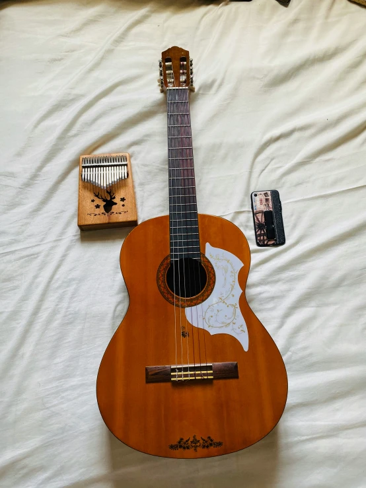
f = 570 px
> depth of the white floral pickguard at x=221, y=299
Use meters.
1.280 meters
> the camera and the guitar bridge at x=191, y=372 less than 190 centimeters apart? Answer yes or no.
Yes
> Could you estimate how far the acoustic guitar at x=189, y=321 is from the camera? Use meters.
1.256 meters
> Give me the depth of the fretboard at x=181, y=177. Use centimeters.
143.2 centimeters
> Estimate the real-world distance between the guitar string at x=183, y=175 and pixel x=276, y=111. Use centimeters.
36.7 centimeters
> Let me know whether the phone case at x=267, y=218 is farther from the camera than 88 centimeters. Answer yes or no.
Yes
